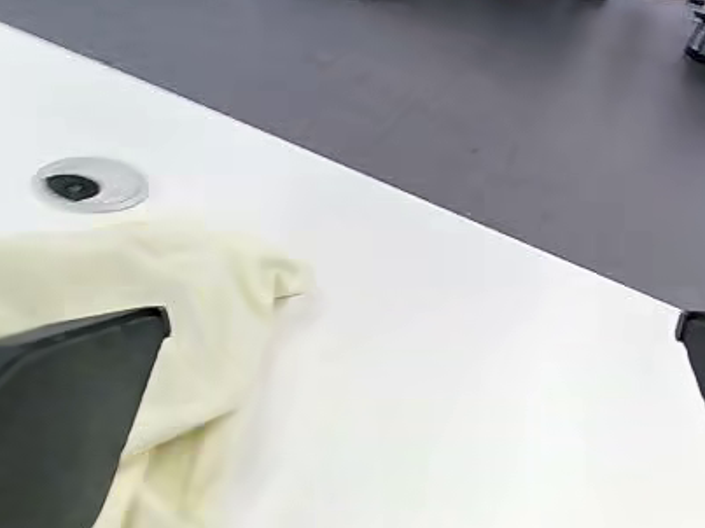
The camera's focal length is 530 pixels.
(1) The spot at (282, 340) farther than the spot at (121, 402) by? I need it in centimetres.
Solution: 19.1
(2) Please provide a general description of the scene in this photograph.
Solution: A white surface holds a pale yellow cloth and a flat, translucent round object with a black oval inside it, resembling a googly eye. Dark gripper fingers intrude at the left and right edges. Beyond the diagonal edge of the surface lies a grey area, with a few dark items partly visible at the top.
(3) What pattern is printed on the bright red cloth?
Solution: The cloth in view is pale yellow rather than bright red, and no printed pattern is visible on it.
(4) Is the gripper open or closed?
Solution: It is open.
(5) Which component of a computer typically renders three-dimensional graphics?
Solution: The graphics processing unit (GPU).
